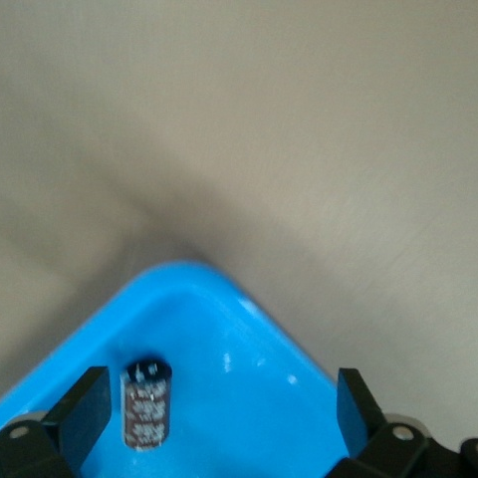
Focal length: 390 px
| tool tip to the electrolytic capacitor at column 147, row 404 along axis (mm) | 48 |
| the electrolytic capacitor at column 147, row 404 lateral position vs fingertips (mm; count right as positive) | -46 |
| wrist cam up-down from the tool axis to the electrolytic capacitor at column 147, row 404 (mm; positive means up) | -32 |
